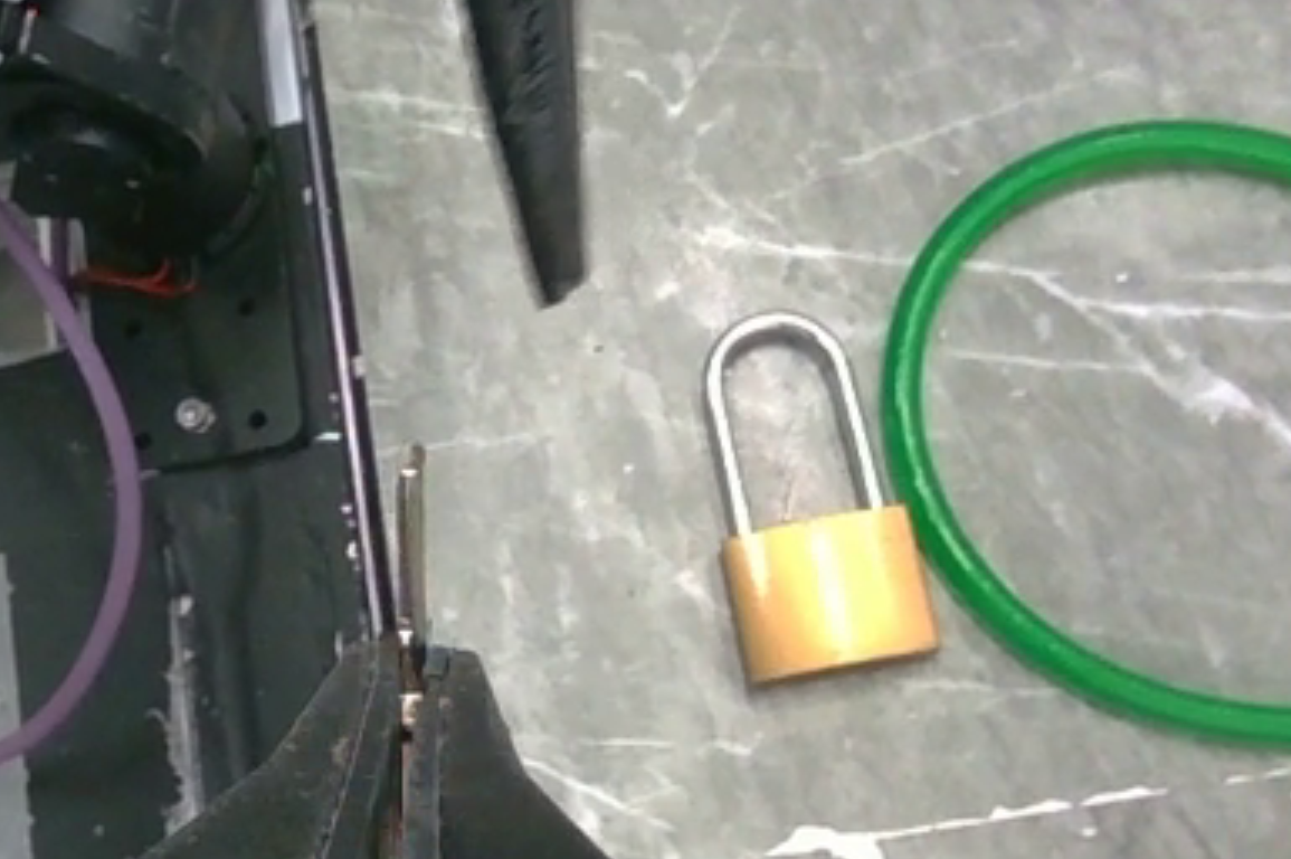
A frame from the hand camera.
What's the physical length of the brass padlock? I need it in inches. Tell me briefly. Answer: Maybe 4.6 inches.
Let me know the depth of the brass padlock. I need it in inches. Tell me briefly. Answer: Approximately 16.9 inches.
gripper aperture needed for the brass padlock? I need it in inches. Tell me briefly. Answer: 1.9 inches wide.
